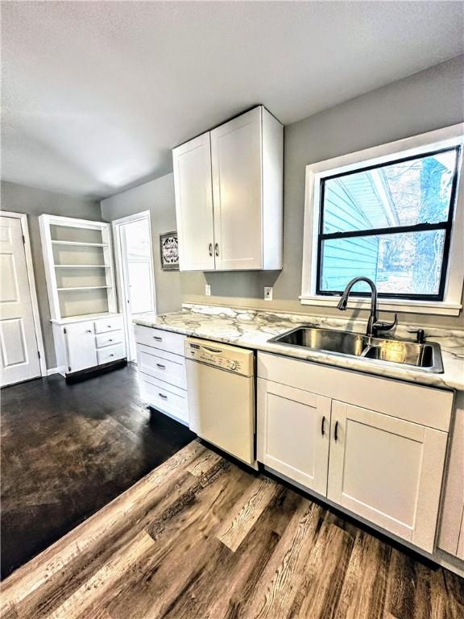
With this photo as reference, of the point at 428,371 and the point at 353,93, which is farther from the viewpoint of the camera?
the point at 353,93

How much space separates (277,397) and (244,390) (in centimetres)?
21

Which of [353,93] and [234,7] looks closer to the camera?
[234,7]

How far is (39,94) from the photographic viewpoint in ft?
4.99

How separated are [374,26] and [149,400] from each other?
286 cm

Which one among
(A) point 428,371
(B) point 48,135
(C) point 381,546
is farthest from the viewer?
(B) point 48,135

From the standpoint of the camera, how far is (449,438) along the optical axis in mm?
999

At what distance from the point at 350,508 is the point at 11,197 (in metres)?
4.35

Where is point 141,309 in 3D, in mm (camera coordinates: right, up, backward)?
(-1465, -7, -3996)

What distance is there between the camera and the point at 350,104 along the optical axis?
1.63 m

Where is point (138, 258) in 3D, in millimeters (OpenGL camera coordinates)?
(-1524, 838, -4047)

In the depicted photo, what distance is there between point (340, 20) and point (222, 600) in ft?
8.41

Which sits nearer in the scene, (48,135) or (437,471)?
(437,471)

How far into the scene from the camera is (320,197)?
1.86m

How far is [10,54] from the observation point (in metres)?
1.25

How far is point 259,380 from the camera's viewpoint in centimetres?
152

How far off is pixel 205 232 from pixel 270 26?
121 centimetres

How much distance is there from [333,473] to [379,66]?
2218 mm

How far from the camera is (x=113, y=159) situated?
93.4 inches

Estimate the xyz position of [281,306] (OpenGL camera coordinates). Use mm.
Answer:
(416, 24, -2074)

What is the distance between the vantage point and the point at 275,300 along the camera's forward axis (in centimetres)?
210

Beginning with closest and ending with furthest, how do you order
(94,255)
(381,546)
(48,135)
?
(381,546) < (48,135) < (94,255)

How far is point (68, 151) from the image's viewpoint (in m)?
2.21
